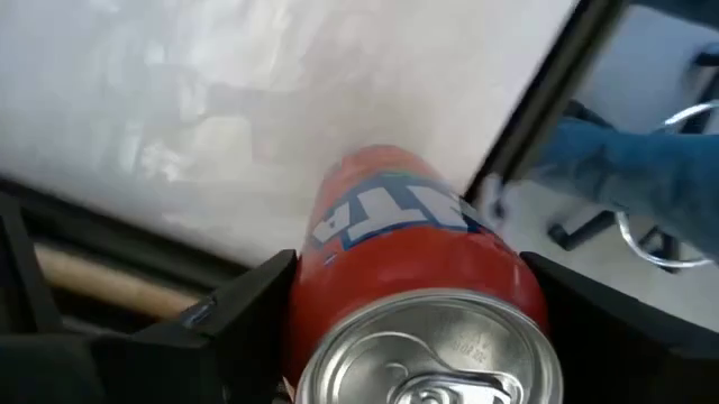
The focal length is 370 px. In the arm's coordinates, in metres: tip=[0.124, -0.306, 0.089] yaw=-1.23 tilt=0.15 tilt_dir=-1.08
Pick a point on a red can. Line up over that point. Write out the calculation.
Red can: at (416, 282)
Spot straight below the gripper: (396, 269)
Error right in the image ≈ -0.005 m (measured parallel to the ground, though from here the point appears right of the landing spot)
Error up in the image ≈ 0.018 m (measured parallel to the ground, though from here the point appears below the landing spot)
Image right, in the arm's axes = (cos(yaw), sin(yaw)) = (cos(-1.23), sin(-1.23)) = (0.334, -0.942)
Image up, in the arm's axes = (-sin(yaw), cos(yaw)) = (0.942, 0.334)
Move = error right × image right + error up × image up = -0.005 × (0.334, -0.942) + 0.018 × (0.942, 0.334) = (0.015, 0.011) m
New position = tip + move = (0.124, -0.306) + (0.015, 0.011) = (0.139, -0.295) m
Length of the move = √(0.015² + 0.011²) = 0.019 m
Lined up before the move (within 0.02 m)? 0.019 < 0.02, so yes
